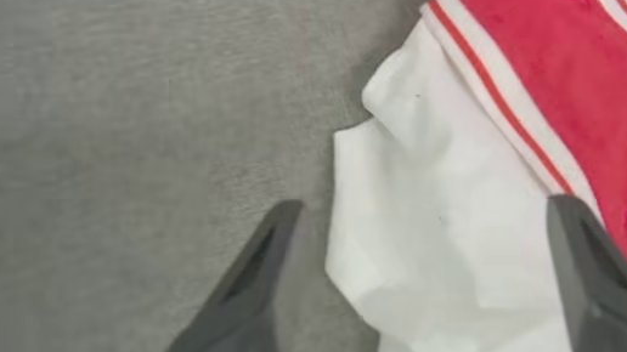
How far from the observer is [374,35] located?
234 mm

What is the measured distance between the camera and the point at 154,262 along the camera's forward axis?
20.3cm

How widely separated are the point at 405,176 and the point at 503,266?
0.151 ft

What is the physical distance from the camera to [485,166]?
0.200 meters

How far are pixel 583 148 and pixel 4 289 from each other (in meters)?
0.194

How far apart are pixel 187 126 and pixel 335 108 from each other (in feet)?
0.170

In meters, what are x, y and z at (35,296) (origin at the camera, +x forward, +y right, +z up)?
(0.195, -0.080, -0.035)

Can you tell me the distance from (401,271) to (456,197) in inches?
1.20

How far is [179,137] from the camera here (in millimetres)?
210

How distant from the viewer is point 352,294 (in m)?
0.201

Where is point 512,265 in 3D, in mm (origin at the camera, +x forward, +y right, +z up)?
(186, 64, -29)

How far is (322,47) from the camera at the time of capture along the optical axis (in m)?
0.227

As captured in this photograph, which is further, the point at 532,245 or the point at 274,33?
the point at 274,33

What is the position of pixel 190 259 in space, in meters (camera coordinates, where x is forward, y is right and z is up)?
(0.206, -0.038, -0.027)

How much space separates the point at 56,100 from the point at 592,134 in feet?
0.604

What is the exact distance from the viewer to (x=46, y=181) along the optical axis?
199mm

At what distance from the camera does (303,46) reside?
0.739ft

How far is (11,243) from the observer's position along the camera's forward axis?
0.195 meters

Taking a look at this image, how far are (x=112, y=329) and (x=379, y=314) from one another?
0.081 metres
